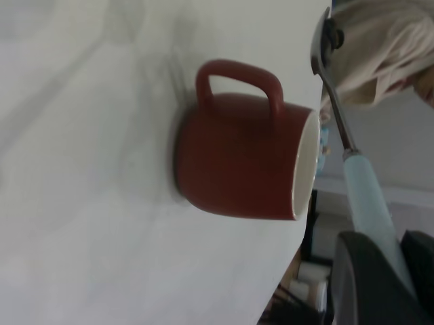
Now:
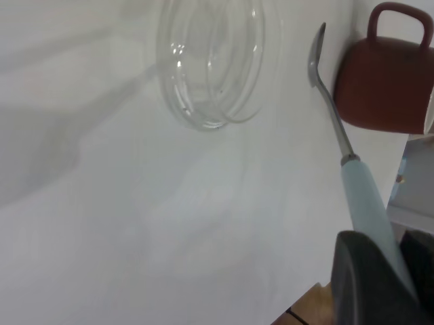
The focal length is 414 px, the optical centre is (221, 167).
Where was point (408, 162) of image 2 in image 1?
[330, 131]
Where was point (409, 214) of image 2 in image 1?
[339, 184]
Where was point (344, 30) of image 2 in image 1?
[164, 103]
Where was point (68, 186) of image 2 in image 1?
out of view
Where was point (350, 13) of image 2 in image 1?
[166, 78]
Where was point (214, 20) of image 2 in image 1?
out of view
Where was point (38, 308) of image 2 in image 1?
out of view
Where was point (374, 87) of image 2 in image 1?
[218, 178]
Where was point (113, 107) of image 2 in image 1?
out of view
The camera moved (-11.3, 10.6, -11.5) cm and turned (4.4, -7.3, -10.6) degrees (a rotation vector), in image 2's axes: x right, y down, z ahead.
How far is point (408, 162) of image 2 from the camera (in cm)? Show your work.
Match in image 1: (330, 131)
Lens distortion: small
Without the rotation = (330, 131) rotated by (-4.4, 7.3, 10.6) degrees = (390, 188)
Parallax in y = 188 - 162 = 26 px
Pixels from centre = 188 - 167 = 21 px
Depth = (focal length · move down - pixels from centre · move ahead) / parallax = (414 · 10.6 - 21 · (-11.5)) / 26 = (4388.4 - (-241.5)) / 26 = 4629.9 / 26 = 178.1 cm
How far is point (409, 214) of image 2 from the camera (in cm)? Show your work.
Match in image 1: (339, 184)
Lens distortion: small
Without the rotation = (339, 184) rotated by (-4.4, 7.3, 10.6) degrees = (391, 245)
Parallax in y = 245 - 214 = 31 px
Pixels from centre = 245 - 167 = 78 px
Depth = (focal length · move down - pixels from centre · move ahead) / parallax = (414 · 10.6 - 78 · (-11.5)) / 31 = (4388.4 - (-897)) / 31 = 5285.4 / 31 = 170.5 cm
